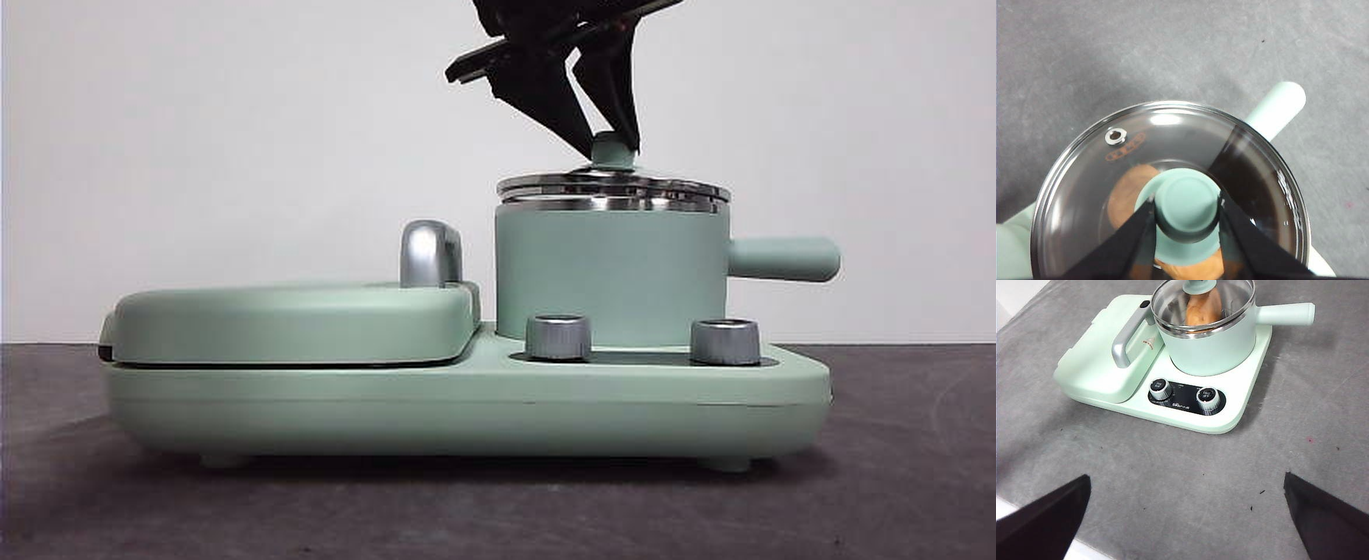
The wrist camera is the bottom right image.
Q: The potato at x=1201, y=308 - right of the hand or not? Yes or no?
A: Yes.
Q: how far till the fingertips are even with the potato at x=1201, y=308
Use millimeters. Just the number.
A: 322
